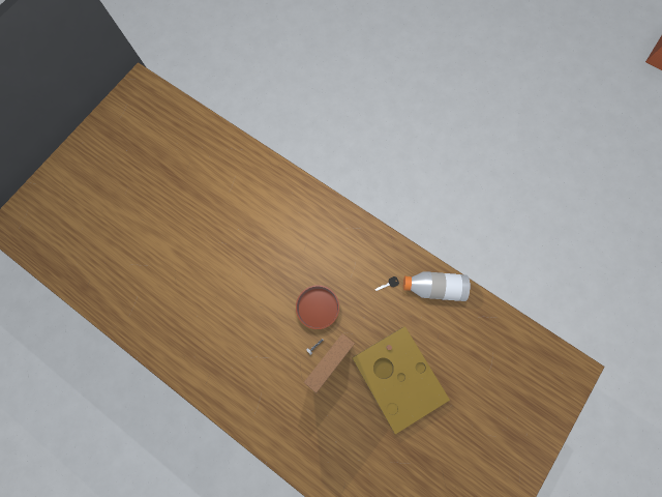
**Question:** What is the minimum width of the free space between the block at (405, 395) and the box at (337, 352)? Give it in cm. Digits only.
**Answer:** 1.7

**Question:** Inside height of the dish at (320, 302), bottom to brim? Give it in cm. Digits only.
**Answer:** 2.3

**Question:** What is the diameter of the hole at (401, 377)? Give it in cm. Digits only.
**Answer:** 1.7

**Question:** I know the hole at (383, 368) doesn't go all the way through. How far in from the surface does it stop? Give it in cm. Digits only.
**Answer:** 1.6

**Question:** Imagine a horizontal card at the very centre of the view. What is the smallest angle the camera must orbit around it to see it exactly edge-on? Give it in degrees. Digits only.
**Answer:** 76

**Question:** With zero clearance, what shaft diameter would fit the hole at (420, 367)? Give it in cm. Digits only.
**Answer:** 2.1

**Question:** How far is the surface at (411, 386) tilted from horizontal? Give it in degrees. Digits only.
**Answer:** 0

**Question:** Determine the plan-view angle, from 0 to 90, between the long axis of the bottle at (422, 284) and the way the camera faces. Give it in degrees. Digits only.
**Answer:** 80

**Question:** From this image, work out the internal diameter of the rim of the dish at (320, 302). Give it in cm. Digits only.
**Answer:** 8.7

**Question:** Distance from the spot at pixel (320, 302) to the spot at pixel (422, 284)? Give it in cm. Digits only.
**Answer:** 21.9

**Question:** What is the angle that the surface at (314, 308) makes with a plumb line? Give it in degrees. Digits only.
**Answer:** 90

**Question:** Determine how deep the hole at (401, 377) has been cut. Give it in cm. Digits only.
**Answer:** 0.8

